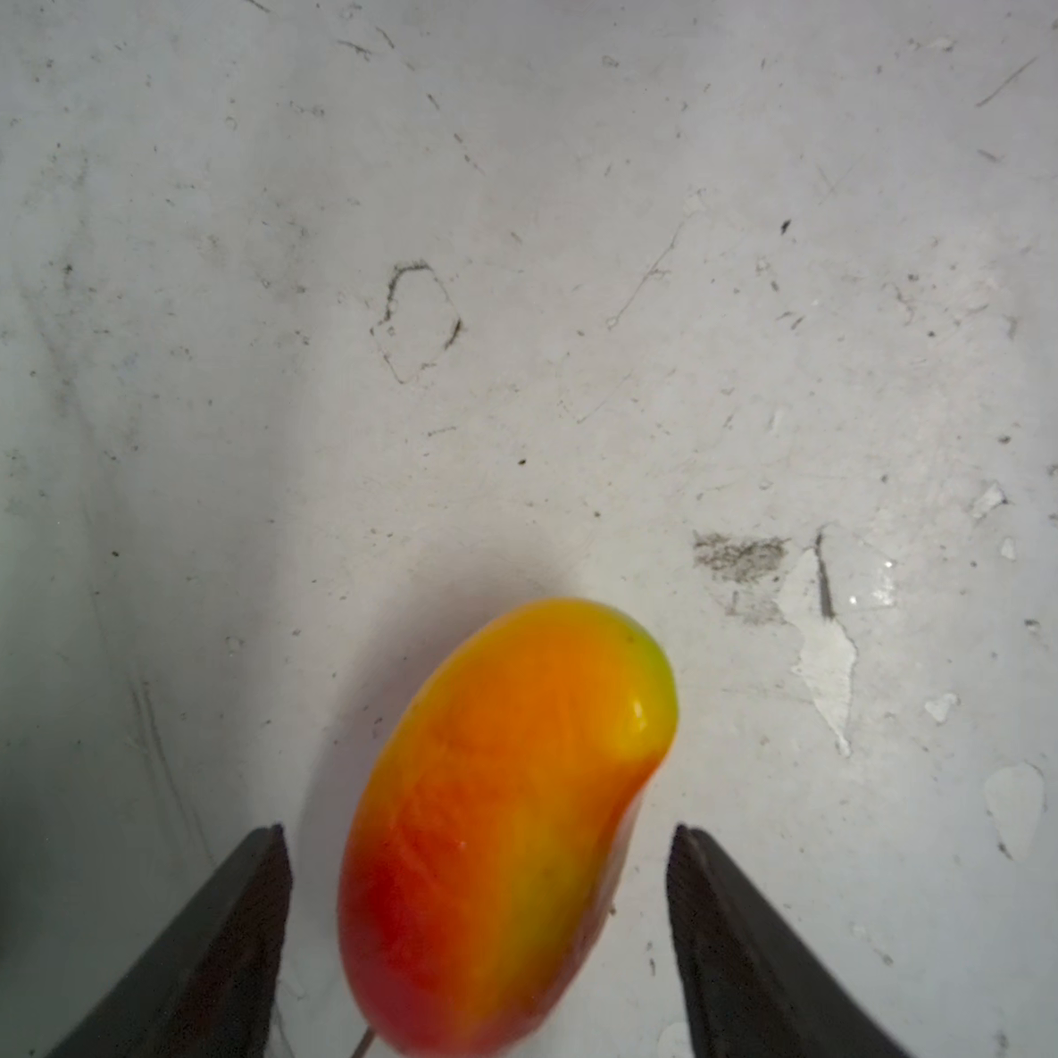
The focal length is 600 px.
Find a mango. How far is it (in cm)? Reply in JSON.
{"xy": [529, 742], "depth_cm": 9.4}
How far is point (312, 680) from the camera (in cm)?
14.3
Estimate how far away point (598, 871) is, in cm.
9.8
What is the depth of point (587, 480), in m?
0.131
